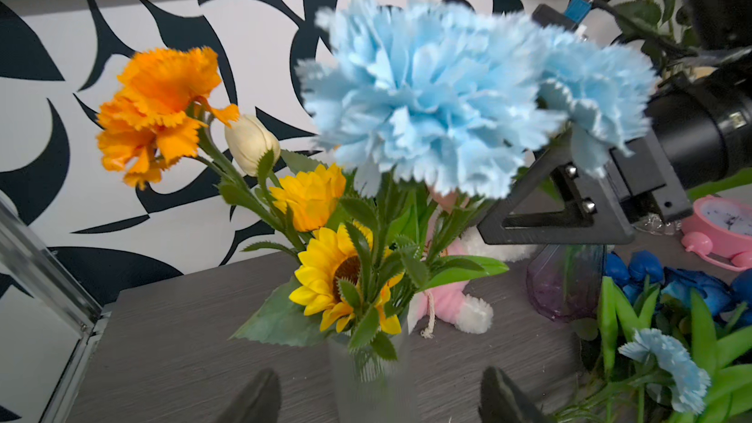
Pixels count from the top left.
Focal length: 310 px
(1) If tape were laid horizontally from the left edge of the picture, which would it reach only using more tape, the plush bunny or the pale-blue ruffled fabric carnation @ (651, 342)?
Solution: The pale-blue ruffled fabric carnation
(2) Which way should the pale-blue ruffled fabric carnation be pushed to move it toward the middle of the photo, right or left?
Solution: Left
